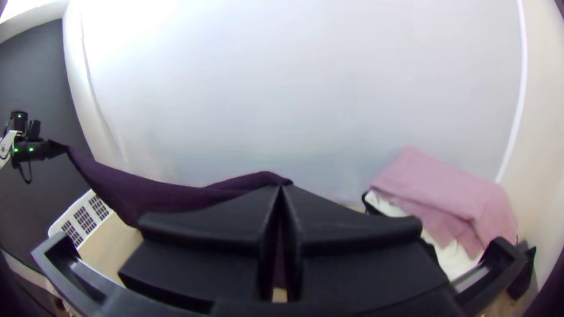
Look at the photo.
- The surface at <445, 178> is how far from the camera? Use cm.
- Relative to the camera, the surface at <445, 178> sits at a depth of 25.5 cm.
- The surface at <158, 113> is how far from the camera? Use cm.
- Relative to the camera, the surface at <158, 113> sits at a depth of 68.5 cm.
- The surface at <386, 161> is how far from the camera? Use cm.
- Relative to the camera, the surface at <386, 161> sits at a depth of 52.3 cm.
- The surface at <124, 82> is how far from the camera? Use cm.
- Relative to the camera, the surface at <124, 82> sits at a depth of 66.8 cm.
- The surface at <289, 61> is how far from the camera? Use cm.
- Relative to the camera, the surface at <289, 61> sits at a depth of 47.9 cm.
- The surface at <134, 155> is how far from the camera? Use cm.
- Relative to the camera, the surface at <134, 155> sits at a depth of 88.5 cm.
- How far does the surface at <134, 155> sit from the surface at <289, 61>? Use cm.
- The real-world distance between the surface at <289, 61> and the surface at <134, 155> is approximately 97.1 cm.
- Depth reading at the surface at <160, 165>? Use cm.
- The surface at <160, 165> is at a depth of 84.2 cm.
